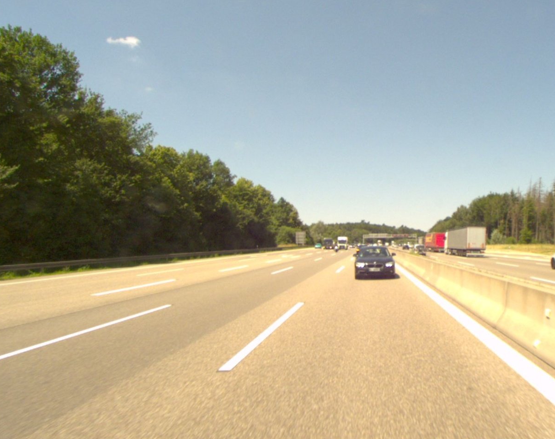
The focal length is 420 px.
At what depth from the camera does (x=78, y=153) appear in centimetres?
4960

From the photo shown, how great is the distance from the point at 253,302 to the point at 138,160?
3863 cm

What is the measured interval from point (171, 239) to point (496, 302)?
54.7m

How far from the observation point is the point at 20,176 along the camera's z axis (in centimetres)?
3604

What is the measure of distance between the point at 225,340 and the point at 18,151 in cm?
3040

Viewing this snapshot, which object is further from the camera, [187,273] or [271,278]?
[187,273]

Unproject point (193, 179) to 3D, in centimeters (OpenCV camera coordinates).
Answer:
(-1004, -500, 5927)

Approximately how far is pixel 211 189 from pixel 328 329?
2354 inches

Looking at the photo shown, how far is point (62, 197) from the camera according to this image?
1458 inches

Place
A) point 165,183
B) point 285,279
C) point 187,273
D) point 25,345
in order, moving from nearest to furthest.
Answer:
point 25,345, point 285,279, point 187,273, point 165,183

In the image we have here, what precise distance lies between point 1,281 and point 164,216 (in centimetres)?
2779

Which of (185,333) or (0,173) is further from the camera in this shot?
(0,173)

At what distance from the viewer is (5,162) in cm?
3215

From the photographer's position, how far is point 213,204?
66786mm

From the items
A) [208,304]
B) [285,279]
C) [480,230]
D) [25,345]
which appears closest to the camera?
[25,345]

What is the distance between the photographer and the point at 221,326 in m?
9.17

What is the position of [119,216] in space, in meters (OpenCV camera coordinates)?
(-14.29, -0.08, 44.73)

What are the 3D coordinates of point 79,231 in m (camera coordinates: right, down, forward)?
(-16.72, 1.30, 42.23)

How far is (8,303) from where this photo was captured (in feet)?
51.1

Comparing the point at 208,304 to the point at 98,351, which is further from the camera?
the point at 208,304

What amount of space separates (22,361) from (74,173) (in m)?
41.3

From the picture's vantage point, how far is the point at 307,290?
15.1m

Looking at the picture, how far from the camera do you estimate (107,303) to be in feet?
46.6
